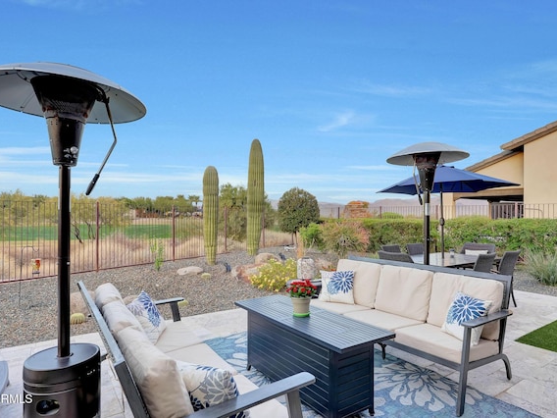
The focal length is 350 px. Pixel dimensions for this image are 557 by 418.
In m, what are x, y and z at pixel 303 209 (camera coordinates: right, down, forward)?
(1.02, 0.02, 14.34)

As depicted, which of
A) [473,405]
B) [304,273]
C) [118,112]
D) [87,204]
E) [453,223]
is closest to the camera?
[118,112]

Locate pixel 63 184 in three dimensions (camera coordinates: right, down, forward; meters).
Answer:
(-1.11, -0.12, 1.81)

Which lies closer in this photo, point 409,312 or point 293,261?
point 409,312

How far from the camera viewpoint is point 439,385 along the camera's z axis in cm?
305

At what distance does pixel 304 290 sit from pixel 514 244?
8376 millimetres

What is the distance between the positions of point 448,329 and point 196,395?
2.35m

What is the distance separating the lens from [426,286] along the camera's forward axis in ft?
11.7

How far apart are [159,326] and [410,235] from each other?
375 inches

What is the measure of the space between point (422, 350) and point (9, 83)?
133 inches

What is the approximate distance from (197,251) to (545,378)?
896 centimetres

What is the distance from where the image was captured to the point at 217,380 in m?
1.61

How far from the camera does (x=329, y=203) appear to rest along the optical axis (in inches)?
637

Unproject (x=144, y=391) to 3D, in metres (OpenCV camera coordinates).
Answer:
(-0.56, 0.76, 1.45)

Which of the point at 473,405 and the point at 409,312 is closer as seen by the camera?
the point at 473,405

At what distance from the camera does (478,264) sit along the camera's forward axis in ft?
16.5

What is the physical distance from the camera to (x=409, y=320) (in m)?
3.48

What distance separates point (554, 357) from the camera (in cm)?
364

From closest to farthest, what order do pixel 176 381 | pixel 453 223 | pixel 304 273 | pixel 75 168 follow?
pixel 176 381, pixel 75 168, pixel 304 273, pixel 453 223

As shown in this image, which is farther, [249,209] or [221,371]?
[249,209]

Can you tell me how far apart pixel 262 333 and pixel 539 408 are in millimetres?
2225

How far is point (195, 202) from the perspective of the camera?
35.7 feet

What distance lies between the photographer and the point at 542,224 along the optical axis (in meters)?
8.55
